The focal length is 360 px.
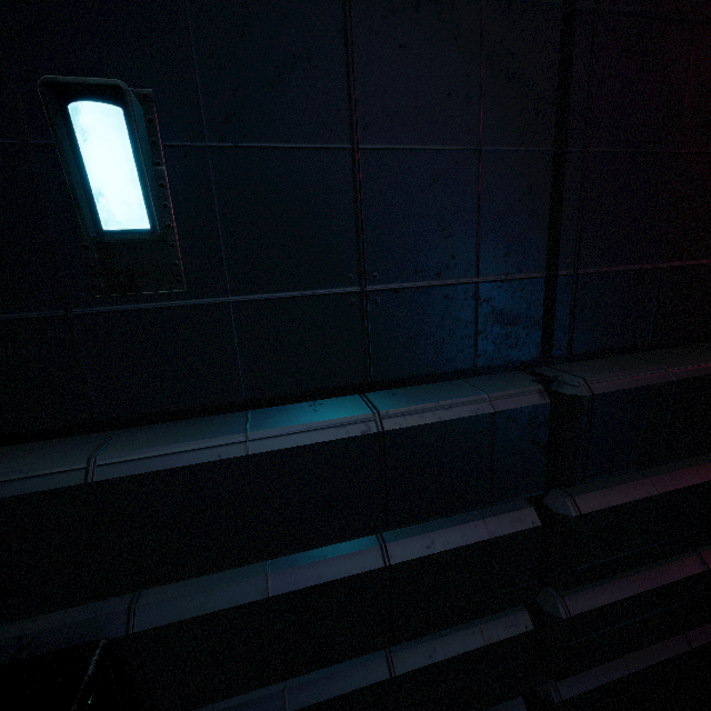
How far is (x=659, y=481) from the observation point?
2863mm

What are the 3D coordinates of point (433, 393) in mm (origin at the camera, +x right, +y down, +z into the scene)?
(522, 255, 2369)

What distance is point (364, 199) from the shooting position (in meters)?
1.97

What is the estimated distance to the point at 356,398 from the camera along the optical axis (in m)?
2.38

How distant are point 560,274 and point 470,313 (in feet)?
2.31

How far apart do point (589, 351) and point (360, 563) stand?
219cm

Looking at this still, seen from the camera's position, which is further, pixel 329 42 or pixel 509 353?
pixel 509 353

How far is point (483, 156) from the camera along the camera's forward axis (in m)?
2.09

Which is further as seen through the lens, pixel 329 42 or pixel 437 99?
pixel 437 99

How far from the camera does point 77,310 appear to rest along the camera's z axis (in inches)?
69.0

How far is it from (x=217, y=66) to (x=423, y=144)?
1.10 meters

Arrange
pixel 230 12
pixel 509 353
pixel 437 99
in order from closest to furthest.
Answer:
pixel 230 12
pixel 437 99
pixel 509 353

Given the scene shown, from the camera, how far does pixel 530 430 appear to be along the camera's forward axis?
2.35 m

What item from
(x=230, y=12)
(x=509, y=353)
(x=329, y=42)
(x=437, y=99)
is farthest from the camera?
(x=509, y=353)

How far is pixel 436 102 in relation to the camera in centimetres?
196

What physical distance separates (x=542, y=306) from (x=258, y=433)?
6.61 feet

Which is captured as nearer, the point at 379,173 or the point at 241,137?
the point at 241,137

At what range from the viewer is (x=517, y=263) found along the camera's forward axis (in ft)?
7.53

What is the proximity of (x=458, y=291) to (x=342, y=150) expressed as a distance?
1.05m

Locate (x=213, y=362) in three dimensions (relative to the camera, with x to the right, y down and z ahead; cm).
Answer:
(-78, 4, 197)

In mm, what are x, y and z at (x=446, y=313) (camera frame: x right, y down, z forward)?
(573, -263, 2248)

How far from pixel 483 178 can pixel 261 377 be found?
176 cm

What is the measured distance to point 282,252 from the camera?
1930 mm
